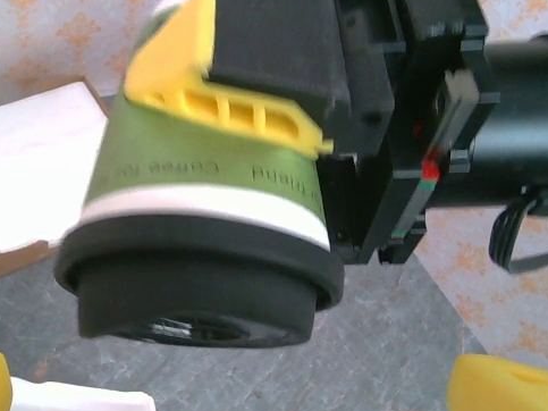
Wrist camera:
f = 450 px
Input: How far into the scene is the takeout coffee at (207, 198), counting from the camera?
A. 7.3 cm
B. 10.9 cm
Output: B
Input: How far must I translate sideways so my jaws align with the takeout coffee at (207, 198)?
Output: left 0.5 cm
Input: How much more forward travel do the fingers need to be level with the black lid at (200, 276)?
A. 2.9 cm
B. 1.9 cm
Output: B
